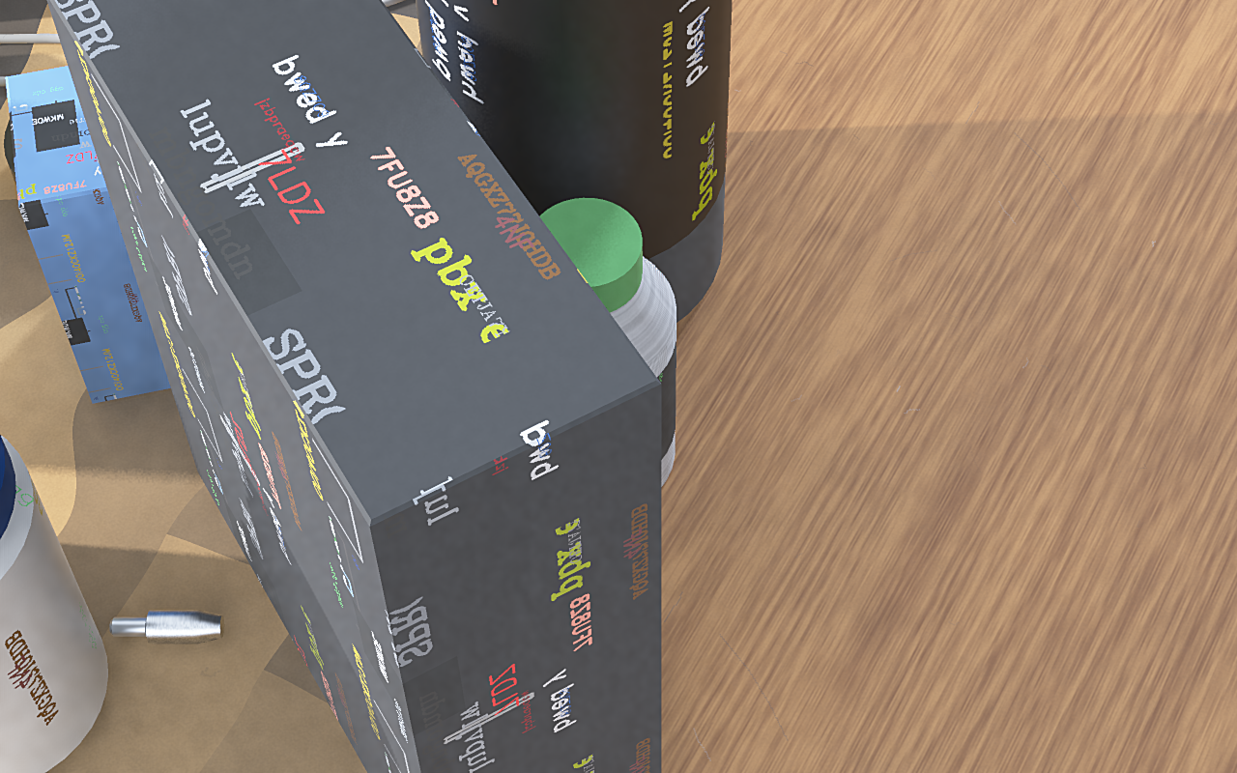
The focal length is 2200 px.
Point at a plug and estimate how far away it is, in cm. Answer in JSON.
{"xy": [171, 626], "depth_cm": 61.7}
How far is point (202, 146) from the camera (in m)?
0.464
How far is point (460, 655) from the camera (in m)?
0.467
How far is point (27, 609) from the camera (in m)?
0.545
